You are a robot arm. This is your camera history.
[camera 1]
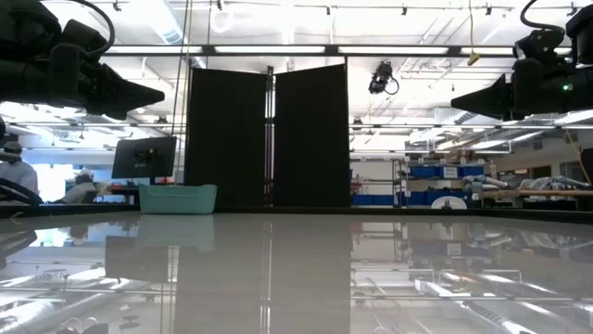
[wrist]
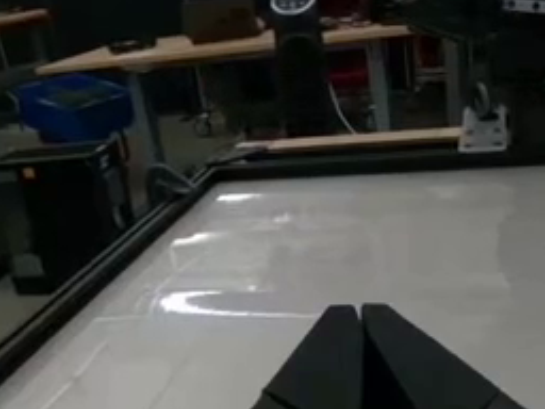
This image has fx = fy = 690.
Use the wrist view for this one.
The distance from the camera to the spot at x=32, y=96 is 3.89 m.
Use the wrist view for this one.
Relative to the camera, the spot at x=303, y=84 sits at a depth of 1.87 m.
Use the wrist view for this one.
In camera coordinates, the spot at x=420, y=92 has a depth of 3.53 m.
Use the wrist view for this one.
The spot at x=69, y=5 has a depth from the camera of 4.63 m.
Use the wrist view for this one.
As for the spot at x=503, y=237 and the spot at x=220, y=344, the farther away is the spot at x=503, y=237.
